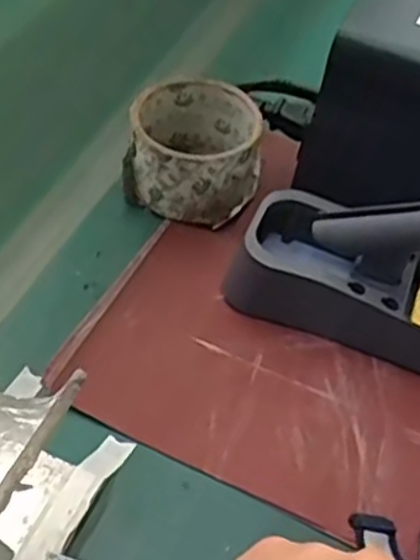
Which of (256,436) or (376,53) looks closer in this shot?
(256,436)

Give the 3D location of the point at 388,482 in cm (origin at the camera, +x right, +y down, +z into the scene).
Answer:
(9.2, 10.5, 40.8)

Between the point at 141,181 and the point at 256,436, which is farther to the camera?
the point at 141,181

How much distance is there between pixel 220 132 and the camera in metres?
0.562

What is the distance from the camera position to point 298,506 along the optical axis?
1.283 ft

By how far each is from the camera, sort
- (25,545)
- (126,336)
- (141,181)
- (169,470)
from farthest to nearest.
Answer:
(141,181) > (126,336) > (169,470) > (25,545)

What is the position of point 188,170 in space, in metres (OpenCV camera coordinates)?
(-0.014, -0.066, 0.490)

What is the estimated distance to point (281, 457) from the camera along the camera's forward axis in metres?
0.411

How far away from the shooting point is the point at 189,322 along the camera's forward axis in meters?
0.467

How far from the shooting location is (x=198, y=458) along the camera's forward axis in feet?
1.322

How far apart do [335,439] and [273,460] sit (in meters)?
0.038

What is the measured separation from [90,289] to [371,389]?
0.174 m

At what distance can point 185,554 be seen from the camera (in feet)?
1.201

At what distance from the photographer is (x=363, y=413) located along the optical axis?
435mm

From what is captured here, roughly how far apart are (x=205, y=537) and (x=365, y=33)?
0.291m

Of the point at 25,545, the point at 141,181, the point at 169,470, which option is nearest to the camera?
the point at 25,545

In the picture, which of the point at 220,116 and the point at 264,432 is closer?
the point at 264,432

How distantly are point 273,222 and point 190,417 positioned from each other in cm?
14.4

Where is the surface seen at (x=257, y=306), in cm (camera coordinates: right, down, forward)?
(2.8, 1.6, 47.0)

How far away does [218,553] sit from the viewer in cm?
36.9

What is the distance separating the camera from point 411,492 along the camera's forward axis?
404 millimetres

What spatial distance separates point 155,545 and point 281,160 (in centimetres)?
28.7

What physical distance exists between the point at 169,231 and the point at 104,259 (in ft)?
0.152
